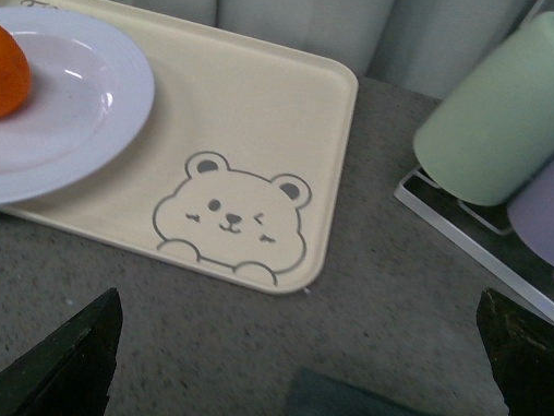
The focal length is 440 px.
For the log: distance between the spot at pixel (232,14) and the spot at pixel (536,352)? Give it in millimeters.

About 452 millimeters, straight-line.

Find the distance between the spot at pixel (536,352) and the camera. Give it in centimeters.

8.5 centimeters or so.

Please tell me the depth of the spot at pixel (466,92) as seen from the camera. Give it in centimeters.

Roughly 27.7 centimeters from the viewpoint.

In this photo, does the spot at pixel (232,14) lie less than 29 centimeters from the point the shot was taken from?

nope

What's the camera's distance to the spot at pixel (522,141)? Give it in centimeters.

Its depth is about 26.1 centimeters.

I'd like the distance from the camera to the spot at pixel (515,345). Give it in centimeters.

9.0 centimeters or so.

